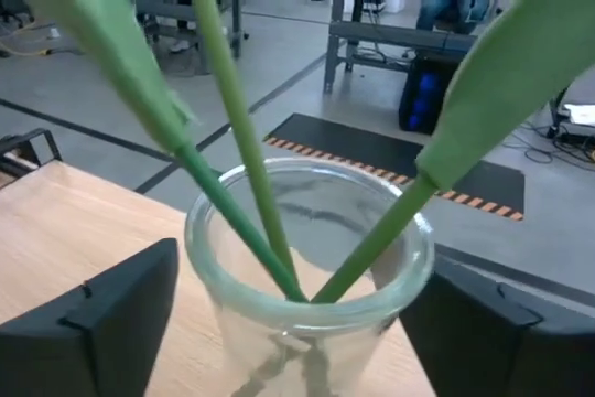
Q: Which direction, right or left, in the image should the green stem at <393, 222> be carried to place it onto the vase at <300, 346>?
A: left
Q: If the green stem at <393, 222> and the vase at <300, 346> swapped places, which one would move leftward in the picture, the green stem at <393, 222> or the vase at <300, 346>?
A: the green stem
